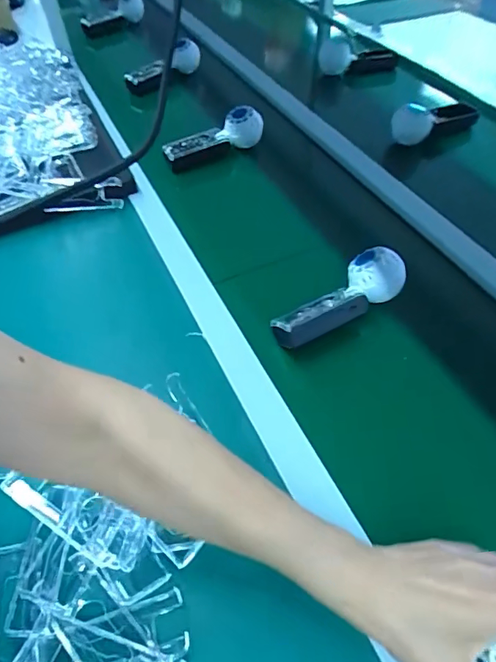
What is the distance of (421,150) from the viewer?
77.6 centimetres

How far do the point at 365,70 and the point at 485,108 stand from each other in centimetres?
30.9

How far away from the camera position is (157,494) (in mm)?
258

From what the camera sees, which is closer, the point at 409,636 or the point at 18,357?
the point at 18,357

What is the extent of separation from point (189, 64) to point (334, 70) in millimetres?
306

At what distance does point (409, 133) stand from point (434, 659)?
0.720 metres

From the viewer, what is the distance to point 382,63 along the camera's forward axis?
3.033ft

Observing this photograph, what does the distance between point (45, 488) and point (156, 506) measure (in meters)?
0.154

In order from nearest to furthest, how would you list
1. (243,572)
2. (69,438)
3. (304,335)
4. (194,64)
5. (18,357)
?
1. (18,357)
2. (69,438)
3. (243,572)
4. (304,335)
5. (194,64)

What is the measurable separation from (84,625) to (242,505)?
181 mm

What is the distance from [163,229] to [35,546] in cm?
42.3

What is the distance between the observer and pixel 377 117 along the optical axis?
1.051 metres

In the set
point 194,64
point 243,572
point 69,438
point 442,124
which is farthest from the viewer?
point 194,64

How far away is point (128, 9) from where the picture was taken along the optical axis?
1.205 metres

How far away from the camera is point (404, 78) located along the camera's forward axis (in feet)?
2.861

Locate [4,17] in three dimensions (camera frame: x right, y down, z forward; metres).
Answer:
(-0.703, -0.907, 1.277)

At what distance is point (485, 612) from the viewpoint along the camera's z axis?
0.809 feet

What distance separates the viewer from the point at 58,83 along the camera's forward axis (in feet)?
2.814

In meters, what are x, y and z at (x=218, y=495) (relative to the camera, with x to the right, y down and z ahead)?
(-0.017, 0.096, 0.258)

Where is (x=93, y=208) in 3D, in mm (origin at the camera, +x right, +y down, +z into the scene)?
(-224, -177, 641)

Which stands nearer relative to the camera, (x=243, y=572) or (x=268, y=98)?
(x=243, y=572)

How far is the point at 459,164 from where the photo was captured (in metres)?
0.824

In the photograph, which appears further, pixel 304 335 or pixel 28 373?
pixel 304 335
